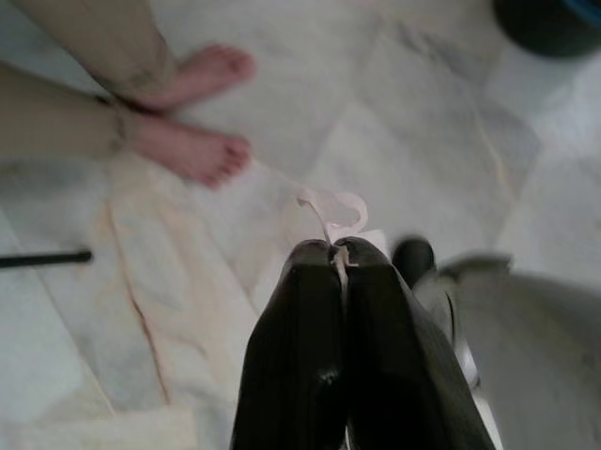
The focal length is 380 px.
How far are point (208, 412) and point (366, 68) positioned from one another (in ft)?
2.135

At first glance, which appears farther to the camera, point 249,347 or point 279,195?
point 279,195

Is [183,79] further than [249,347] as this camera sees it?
Yes

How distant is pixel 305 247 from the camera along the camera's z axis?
0.294ft

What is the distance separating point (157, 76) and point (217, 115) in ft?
0.463

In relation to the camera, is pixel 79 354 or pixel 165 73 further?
pixel 79 354

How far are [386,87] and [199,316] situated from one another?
50.8cm

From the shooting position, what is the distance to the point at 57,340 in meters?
0.695

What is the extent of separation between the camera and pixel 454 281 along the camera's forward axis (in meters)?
0.324

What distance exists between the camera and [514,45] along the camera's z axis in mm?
628

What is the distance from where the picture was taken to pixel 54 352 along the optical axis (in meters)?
0.694

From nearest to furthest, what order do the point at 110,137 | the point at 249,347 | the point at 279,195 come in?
the point at 249,347, the point at 110,137, the point at 279,195

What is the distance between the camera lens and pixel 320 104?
0.654 m

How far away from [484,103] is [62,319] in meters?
0.835

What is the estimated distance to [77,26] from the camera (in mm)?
396

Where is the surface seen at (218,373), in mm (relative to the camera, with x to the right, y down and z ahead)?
(-148, 257, 654)

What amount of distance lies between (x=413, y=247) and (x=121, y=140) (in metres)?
0.481

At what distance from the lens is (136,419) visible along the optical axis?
0.669 meters

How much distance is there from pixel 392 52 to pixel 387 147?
16.5cm

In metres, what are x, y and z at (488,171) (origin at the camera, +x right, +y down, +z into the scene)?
(0.301, -0.087, 0.621)

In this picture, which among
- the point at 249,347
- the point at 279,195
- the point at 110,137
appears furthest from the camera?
the point at 279,195

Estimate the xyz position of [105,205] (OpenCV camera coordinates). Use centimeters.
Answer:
(-36.6, -3.4, 69.8)

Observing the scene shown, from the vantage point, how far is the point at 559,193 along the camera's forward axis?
0.609 meters
